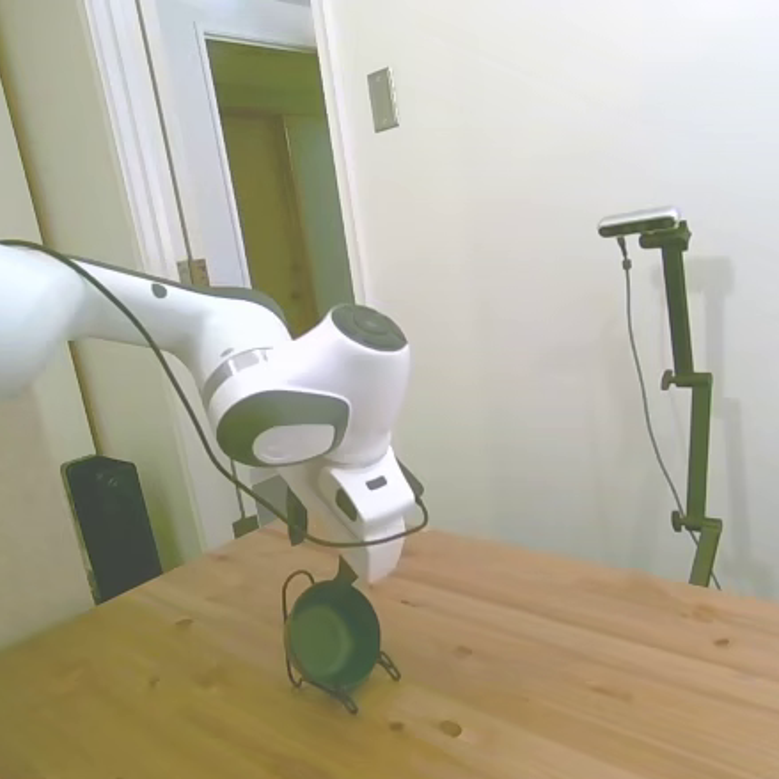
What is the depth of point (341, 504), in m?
0.66
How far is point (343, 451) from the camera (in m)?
0.64
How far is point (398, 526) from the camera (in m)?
0.68
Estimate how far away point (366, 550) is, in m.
0.67
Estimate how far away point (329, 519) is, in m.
0.72
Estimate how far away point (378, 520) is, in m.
0.65
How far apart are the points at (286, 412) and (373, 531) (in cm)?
16.4
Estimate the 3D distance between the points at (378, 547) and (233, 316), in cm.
25.1
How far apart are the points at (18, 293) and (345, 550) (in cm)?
39.0
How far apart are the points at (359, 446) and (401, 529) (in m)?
0.10
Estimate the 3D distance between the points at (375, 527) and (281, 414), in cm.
16.6
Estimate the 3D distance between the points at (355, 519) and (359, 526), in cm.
0.7
